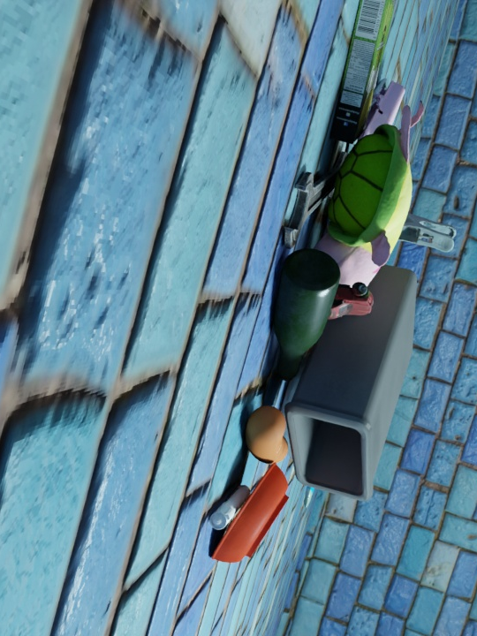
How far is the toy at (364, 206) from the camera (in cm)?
87.1
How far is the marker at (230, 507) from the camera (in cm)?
84.5
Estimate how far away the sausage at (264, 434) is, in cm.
86.5
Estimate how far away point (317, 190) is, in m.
0.839
